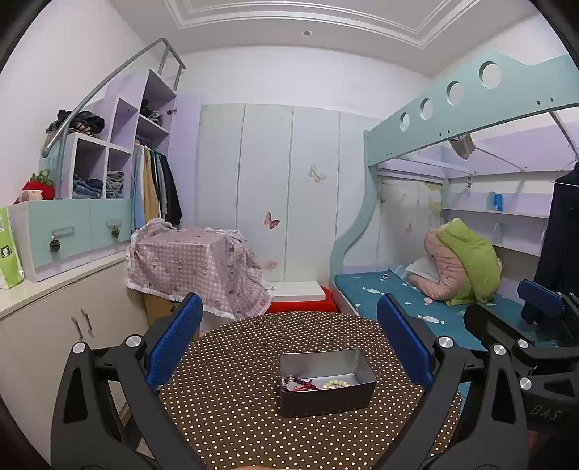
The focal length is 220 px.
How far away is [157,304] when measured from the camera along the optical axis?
1007mm

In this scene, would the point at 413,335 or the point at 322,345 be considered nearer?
the point at 413,335

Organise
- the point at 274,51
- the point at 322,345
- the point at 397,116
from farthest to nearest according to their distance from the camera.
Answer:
the point at 274,51 → the point at 397,116 → the point at 322,345

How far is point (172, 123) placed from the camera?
1.441 metres

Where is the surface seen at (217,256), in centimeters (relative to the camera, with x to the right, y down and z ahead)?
(-36.6, 11.8, 108.6)

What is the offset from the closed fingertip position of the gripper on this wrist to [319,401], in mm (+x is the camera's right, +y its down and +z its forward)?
(42, 203, 114)

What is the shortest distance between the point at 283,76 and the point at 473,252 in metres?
1.995

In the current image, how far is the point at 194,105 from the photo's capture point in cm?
146.5

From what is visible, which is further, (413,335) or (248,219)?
(248,219)

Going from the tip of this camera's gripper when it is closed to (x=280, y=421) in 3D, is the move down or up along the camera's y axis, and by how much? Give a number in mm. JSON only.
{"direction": "down", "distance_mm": 245}

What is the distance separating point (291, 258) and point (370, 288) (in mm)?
657

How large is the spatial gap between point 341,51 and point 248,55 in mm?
896

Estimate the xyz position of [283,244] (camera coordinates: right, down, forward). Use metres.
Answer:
(-0.049, 0.092, 1.748)

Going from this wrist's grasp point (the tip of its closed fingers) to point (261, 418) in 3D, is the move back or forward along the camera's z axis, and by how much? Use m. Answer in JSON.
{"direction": "forward", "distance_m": 0.114}

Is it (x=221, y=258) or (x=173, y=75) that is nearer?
(x=221, y=258)

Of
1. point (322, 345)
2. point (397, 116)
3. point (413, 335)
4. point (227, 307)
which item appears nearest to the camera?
point (413, 335)

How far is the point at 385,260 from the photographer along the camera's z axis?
1817 millimetres

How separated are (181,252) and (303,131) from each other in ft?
4.241

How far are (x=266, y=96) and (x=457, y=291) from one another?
202.0 cm

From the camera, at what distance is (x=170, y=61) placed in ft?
4.536

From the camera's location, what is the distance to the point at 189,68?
4.836ft

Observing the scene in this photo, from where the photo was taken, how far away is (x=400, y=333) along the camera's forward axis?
0.083 metres

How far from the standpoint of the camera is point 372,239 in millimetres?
1786

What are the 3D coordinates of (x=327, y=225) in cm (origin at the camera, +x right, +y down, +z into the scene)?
(30.4, -5.9, 175.5)

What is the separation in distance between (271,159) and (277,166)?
74 millimetres

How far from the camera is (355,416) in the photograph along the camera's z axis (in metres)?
0.243

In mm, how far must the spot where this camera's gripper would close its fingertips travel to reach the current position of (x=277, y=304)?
1399
